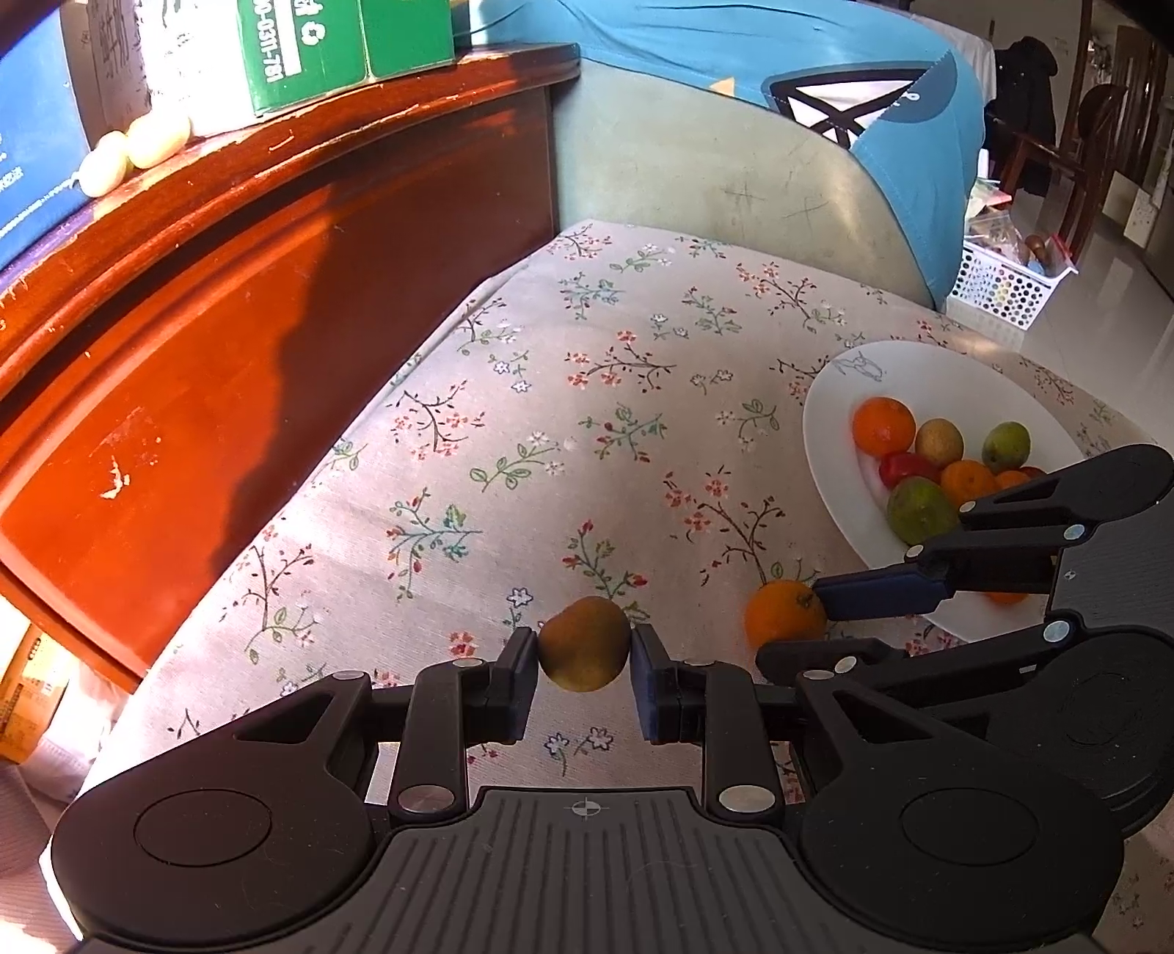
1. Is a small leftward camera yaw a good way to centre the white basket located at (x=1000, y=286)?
no
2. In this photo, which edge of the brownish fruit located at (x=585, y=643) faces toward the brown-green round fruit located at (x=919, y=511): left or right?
right
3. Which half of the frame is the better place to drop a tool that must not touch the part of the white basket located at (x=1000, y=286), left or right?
left
